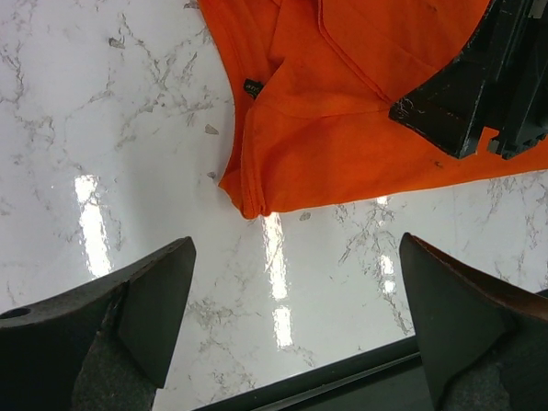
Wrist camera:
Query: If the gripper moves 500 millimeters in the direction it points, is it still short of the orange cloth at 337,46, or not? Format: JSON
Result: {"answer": false}
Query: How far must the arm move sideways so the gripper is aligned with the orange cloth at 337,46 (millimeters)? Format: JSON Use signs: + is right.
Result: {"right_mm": 34}
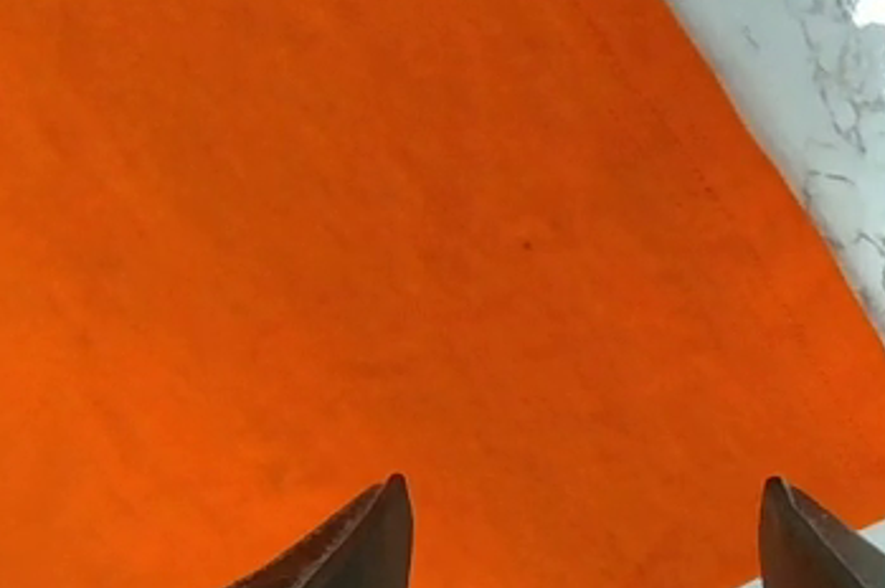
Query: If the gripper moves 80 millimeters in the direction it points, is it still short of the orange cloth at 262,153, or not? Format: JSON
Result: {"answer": true}
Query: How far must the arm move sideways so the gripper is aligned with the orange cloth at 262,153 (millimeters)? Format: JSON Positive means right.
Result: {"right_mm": -71}
